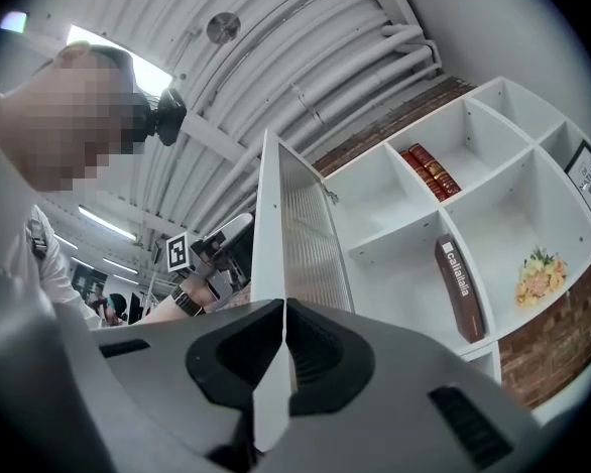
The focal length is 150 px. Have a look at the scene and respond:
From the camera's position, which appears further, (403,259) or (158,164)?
(158,164)

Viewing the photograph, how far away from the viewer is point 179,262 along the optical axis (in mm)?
229

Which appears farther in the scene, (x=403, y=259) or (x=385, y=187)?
(x=385, y=187)

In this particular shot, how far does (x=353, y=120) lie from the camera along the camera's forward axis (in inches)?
34.56

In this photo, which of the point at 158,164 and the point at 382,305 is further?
the point at 158,164

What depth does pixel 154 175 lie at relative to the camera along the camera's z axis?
4.320 ft

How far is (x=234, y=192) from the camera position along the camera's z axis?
1.460 m

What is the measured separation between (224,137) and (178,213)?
164.6 cm

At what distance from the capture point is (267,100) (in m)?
0.983

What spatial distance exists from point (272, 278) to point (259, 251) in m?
0.037

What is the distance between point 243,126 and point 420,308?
1.695 meters

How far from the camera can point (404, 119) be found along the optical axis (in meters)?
0.703

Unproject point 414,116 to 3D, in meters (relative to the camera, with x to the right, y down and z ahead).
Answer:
(0.762, -0.741, 0.659)

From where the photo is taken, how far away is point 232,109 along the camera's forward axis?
1.011 m

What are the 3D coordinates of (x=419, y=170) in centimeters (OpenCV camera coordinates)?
(39.6, -20.2, 38.6)

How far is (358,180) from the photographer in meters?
0.585

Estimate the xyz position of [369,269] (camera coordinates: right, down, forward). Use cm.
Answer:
(27.7, 12.6, 53.7)

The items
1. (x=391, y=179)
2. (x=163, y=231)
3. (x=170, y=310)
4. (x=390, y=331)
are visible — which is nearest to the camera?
(x=390, y=331)

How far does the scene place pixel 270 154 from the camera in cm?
32.6

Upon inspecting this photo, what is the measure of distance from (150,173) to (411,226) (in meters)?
2.506

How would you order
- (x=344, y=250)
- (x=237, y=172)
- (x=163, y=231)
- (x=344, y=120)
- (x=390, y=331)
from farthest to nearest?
(x=163, y=231), (x=237, y=172), (x=344, y=120), (x=344, y=250), (x=390, y=331)

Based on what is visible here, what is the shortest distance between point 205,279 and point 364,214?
2.130ft

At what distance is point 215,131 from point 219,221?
1.002 metres
